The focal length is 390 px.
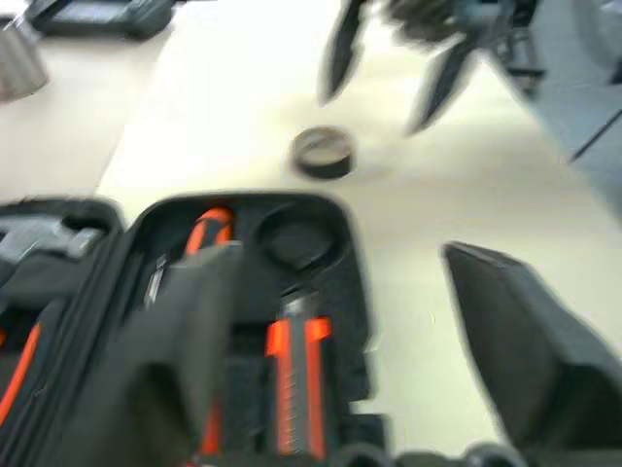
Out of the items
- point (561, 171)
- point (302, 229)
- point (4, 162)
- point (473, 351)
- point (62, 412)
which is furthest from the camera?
point (4, 162)

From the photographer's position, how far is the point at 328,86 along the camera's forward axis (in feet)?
0.941

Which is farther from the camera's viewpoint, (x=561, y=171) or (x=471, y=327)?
(x=561, y=171)

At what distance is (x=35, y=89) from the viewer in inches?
17.61

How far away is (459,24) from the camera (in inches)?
9.73

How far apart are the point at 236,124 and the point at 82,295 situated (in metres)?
0.221

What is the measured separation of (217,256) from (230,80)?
39.5 centimetres

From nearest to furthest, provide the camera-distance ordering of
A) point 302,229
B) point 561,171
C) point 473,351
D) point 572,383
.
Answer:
point 572,383, point 473,351, point 302,229, point 561,171

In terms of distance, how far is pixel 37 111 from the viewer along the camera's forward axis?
422 mm

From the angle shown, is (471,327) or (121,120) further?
(121,120)

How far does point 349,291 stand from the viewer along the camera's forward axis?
216 mm

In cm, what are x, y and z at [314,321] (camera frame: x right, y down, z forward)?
(0.2, 4.5, 19.9)

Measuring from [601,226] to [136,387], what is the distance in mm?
305

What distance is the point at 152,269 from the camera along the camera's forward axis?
0.751 ft

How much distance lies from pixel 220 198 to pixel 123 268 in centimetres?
7.3

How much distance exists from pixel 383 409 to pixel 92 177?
302 millimetres

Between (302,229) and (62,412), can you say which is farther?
(302,229)

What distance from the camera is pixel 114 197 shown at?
31.2 cm

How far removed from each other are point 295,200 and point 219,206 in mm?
52

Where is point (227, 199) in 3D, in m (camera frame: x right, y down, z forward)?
(-0.055, -0.024, 0.256)

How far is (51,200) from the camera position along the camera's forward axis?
0.262 m

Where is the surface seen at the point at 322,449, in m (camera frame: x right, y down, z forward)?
(0.005, 0.090, 0.159)

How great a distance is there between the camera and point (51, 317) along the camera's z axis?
7.96 inches
